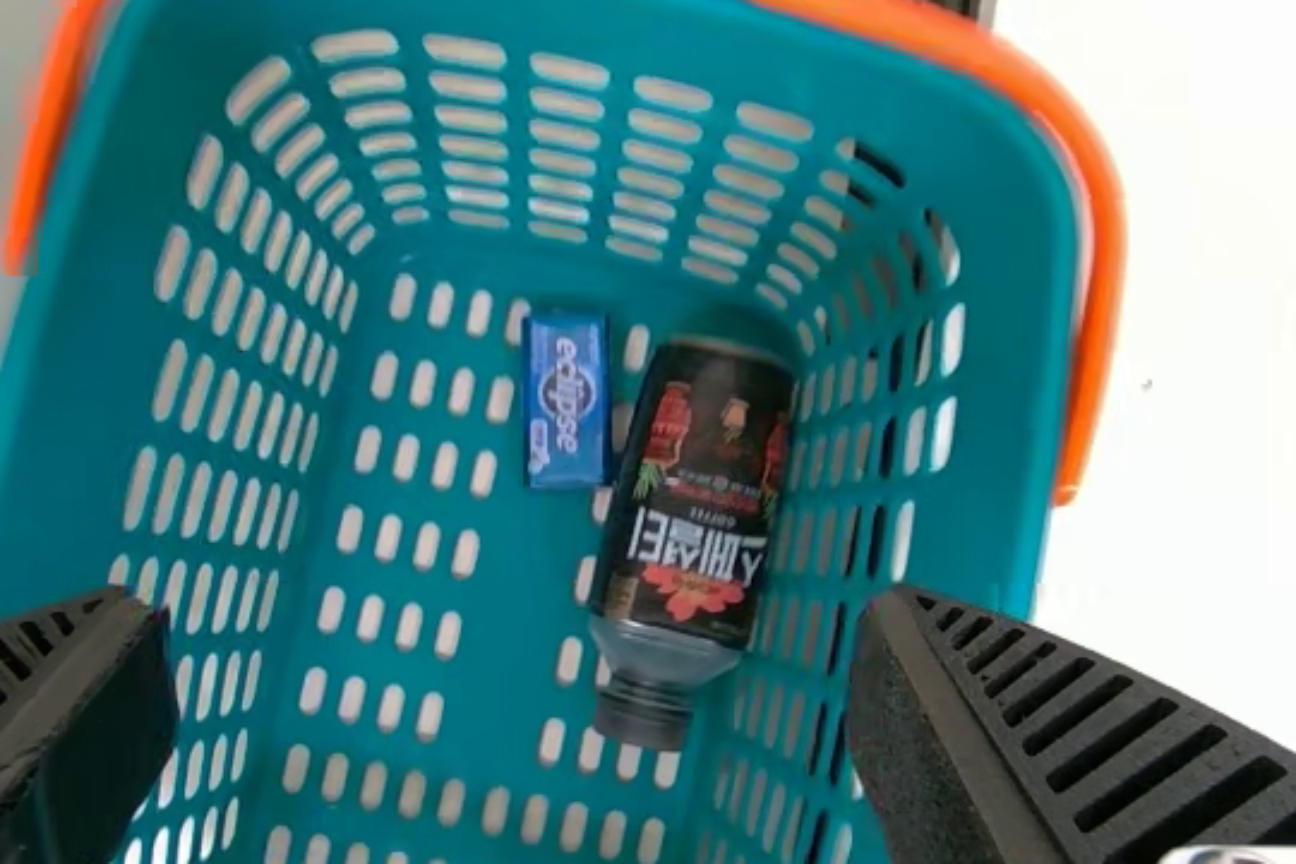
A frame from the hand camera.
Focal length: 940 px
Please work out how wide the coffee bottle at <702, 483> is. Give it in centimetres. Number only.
6.3
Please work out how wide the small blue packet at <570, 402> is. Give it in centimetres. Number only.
3.6
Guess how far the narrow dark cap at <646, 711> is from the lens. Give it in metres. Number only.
0.371
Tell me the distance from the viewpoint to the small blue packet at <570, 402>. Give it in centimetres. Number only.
40.1
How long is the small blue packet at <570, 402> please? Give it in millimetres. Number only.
75
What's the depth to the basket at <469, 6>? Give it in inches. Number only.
10.8
